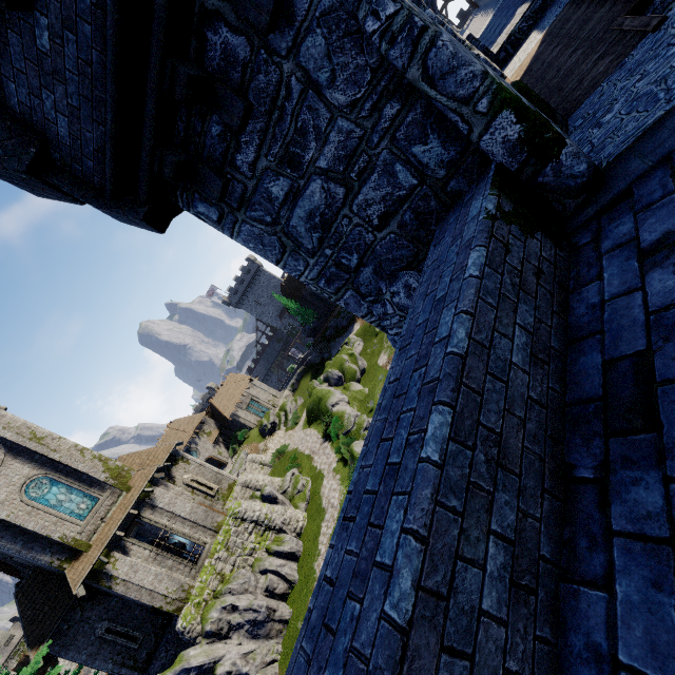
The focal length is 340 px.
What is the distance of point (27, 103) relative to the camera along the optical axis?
160 inches

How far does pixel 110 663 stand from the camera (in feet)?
62.4

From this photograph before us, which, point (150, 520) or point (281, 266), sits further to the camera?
point (150, 520)

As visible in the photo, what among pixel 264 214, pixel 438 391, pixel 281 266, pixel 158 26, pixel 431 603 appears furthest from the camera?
pixel 281 266

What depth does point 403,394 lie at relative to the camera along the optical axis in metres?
2.65

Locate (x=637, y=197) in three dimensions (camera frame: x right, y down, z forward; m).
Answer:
(2.64, -1.23, 2.97)

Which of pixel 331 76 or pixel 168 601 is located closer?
pixel 331 76

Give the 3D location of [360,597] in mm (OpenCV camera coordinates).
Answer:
(123, 1410, 1830)

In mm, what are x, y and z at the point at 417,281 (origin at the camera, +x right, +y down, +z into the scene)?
(1133, -803, 4801)

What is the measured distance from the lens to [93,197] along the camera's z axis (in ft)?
15.1

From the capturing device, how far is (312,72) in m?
3.58

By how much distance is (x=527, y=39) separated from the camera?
9.66m

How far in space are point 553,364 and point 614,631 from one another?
5.35ft

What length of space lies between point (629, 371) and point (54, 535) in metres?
26.0

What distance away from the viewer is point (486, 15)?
27.7m

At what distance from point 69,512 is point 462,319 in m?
25.9

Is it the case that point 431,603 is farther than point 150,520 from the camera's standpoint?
No

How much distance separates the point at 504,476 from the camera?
2080mm

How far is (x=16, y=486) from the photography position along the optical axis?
19.1m

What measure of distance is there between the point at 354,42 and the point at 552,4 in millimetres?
10303

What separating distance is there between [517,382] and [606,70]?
505 cm

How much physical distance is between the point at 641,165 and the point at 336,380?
113 ft

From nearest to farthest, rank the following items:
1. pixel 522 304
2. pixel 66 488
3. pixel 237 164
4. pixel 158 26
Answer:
pixel 522 304 → pixel 158 26 → pixel 237 164 → pixel 66 488
